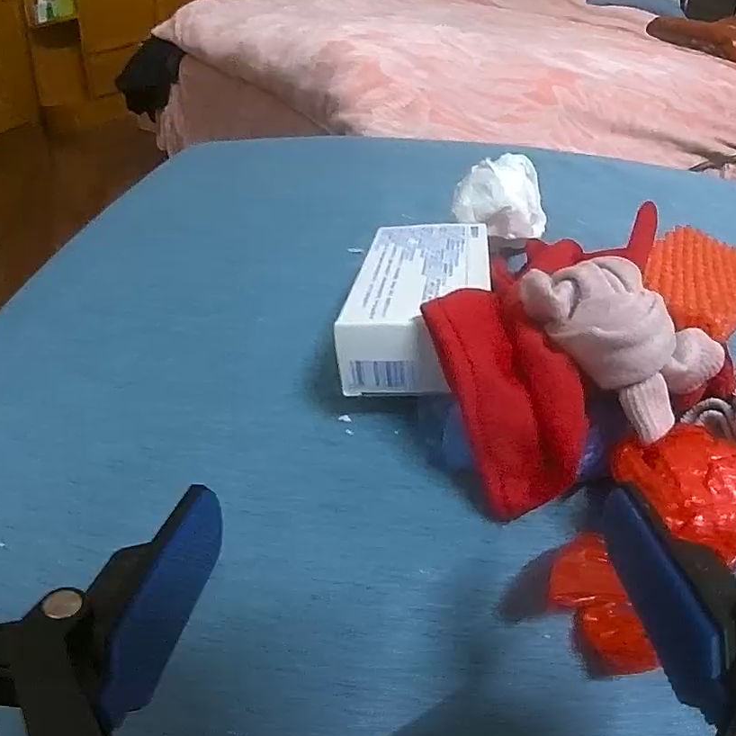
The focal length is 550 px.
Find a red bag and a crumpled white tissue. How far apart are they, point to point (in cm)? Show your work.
Red bag: at (683, 499), depth ~ 14.4 cm
Crumpled white tissue: at (500, 189), depth ~ 27.3 cm
Offset in the image plane ~ 12.8 cm
Depth offset = 27.3 - 14.4 = 12.9 cm
Total distance = sqrt(offset in the image plane**2 + depth offset**2) = sqrt(12.8**2 + 12.9**2) = 18.2 cm
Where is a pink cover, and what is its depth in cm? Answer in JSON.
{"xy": [503, 76], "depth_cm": 64.2}
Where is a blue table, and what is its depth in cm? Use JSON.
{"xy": [161, 373], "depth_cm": 23.5}
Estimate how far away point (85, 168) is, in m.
1.89
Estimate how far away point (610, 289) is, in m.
0.17
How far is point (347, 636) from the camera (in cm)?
14.7
